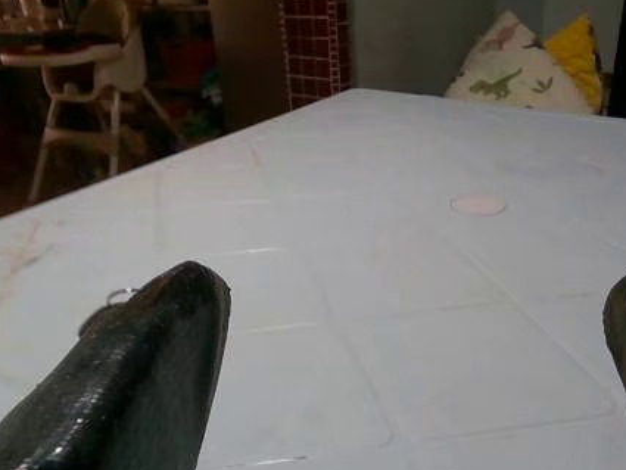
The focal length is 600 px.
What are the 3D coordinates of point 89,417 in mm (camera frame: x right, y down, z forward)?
(-22, 18, 61)

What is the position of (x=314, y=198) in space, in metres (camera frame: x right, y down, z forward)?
(0.001, -0.035, 0.578)

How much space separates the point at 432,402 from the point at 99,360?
0.261 meters

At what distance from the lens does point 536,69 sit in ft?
4.269

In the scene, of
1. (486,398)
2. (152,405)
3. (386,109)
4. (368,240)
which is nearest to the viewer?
(152,405)

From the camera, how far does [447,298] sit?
0.395 metres

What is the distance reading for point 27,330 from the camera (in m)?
0.402

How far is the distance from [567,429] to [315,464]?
0.123m

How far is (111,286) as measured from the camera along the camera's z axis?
449 mm

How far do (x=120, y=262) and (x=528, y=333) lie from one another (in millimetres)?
314

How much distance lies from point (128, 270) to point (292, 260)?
125 millimetres

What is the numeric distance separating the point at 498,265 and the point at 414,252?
65mm

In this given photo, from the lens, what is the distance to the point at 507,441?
27.4cm

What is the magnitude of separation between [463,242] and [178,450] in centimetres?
41.5

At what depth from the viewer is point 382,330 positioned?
367 mm

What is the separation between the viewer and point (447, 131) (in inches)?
32.52

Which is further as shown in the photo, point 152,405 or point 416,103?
point 416,103

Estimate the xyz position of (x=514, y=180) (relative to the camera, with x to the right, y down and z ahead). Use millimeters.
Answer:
(205, -56, 595)

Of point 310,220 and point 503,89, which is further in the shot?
point 503,89

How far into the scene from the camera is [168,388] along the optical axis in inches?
2.94

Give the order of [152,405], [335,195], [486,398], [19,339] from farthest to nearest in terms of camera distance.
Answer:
1. [335,195]
2. [19,339]
3. [486,398]
4. [152,405]

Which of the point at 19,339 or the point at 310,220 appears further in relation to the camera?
the point at 310,220

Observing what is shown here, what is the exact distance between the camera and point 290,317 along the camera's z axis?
1.277 ft
